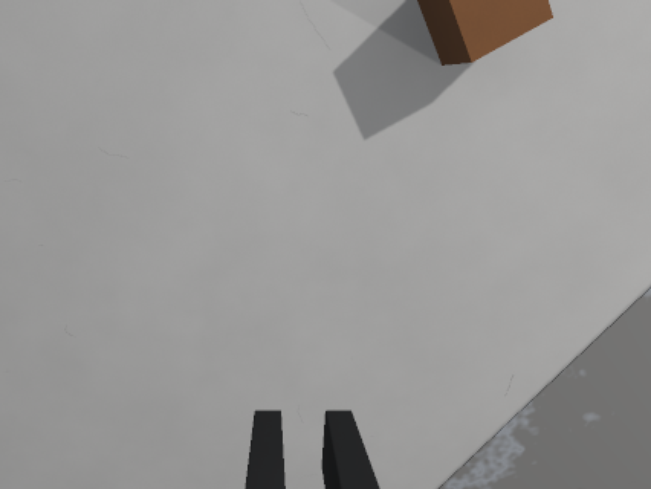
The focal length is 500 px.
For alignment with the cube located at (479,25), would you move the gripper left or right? right
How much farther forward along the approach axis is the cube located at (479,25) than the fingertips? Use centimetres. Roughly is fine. 12 cm
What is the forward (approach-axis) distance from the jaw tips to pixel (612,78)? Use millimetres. 153 mm
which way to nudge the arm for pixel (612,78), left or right right
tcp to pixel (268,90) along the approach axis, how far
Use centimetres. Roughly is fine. 15 cm
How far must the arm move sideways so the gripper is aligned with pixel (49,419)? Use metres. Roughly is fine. 0.14 m left
